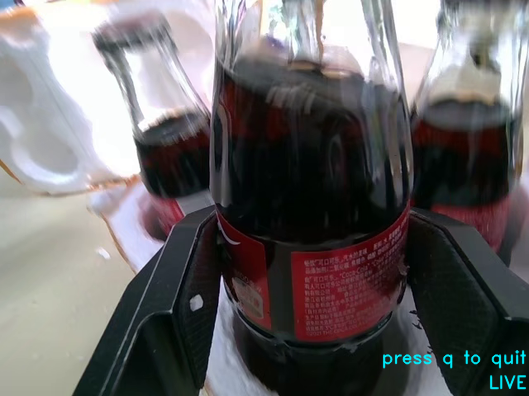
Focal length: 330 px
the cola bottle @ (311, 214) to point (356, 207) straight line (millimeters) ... 9
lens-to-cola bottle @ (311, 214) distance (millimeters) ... 65
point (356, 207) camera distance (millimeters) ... 65
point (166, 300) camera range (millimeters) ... 59
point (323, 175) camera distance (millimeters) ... 64
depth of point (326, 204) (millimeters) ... 64
